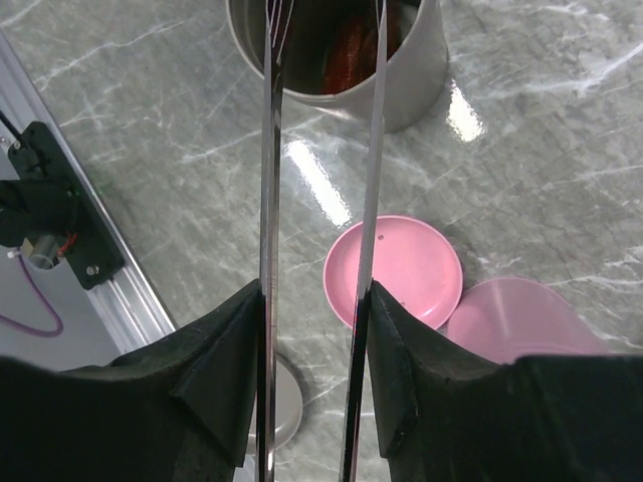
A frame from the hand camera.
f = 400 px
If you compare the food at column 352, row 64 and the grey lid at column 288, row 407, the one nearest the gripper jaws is the food.
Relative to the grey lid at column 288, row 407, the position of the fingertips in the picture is higher.
